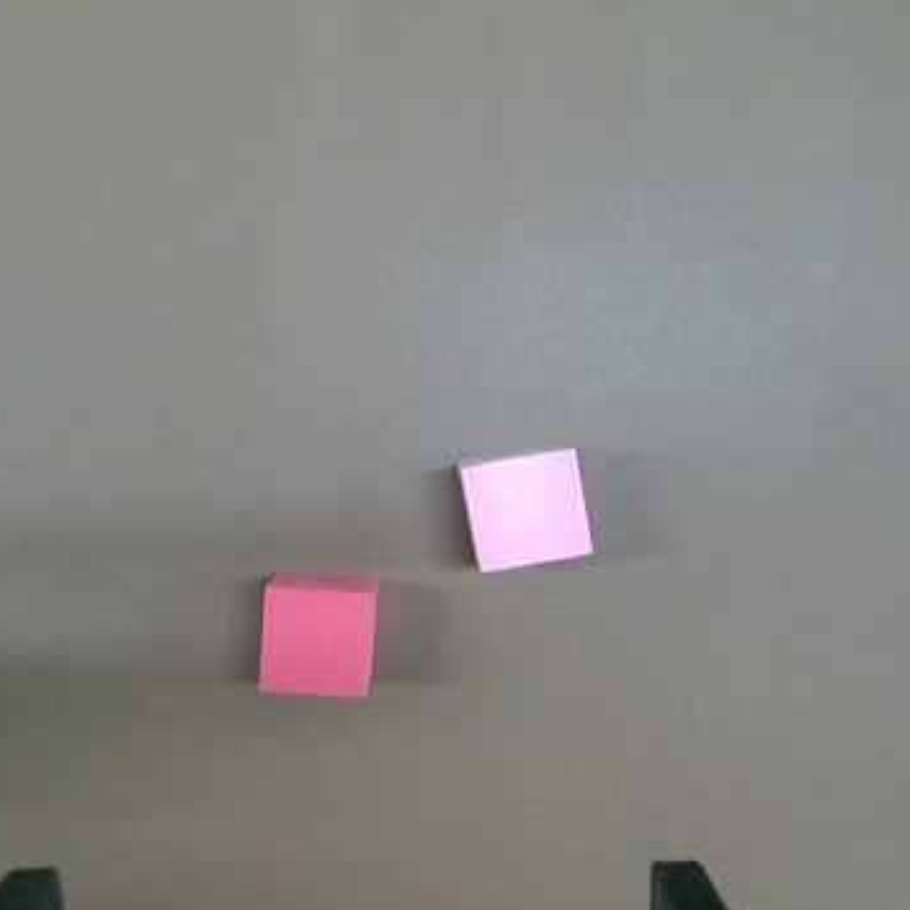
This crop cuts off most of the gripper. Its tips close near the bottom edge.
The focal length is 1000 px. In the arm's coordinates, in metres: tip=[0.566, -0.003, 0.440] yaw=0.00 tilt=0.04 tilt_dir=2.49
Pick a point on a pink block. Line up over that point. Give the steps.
Pink block: pixel (320, 614)
Going straight down, the gripper lands at: (426, 547)
Error right in the image ~ -0.057 m
Error up in the image ~ -0.030 m
Image right, in the arm's axes = (cos(yaw), sin(yaw)) = (cos(0.00), sin(0.00)) = (1.000, 0.000)
Image up, in the arm's axes = (-sin(yaw), cos(yaw)) = (0.000, 1.000)
Move = error right * image right + error up * image up = -0.057 * (1.000, 0.000) + (-0.030) * (0.000, 1.000) = (-0.057, -0.030) m
Target = tip + move = (0.566, -0.003) + (-0.057, -0.030) = (0.509, -0.033) m
Distance to move = sqrt((-0.057)**2 + (-0.030)**2) = 0.064 m
Lined up to begin with (within 0.02 m)? 0.064 >= 0.02, so no
